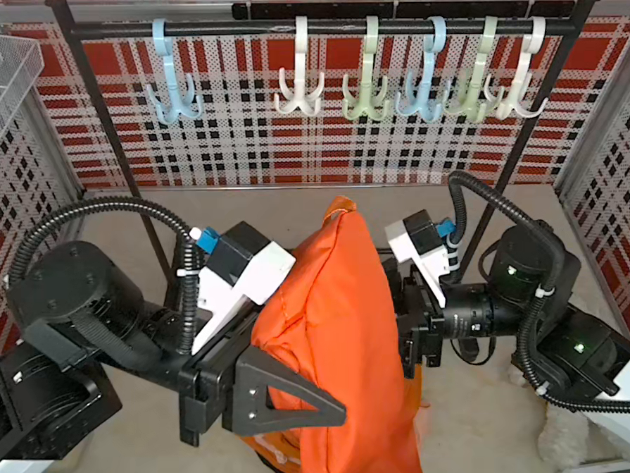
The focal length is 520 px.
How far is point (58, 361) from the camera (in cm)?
35.0
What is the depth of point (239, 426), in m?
0.36
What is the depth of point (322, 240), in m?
0.36
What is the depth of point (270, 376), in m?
0.34
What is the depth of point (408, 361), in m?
0.49
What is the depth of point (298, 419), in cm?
35.7
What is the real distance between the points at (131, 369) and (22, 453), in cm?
9.1
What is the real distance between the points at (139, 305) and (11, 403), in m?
0.12
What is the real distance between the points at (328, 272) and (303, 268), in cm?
1.8
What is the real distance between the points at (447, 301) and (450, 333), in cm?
3.8
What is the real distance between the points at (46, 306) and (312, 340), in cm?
17.3
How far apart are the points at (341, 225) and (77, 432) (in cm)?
24.6
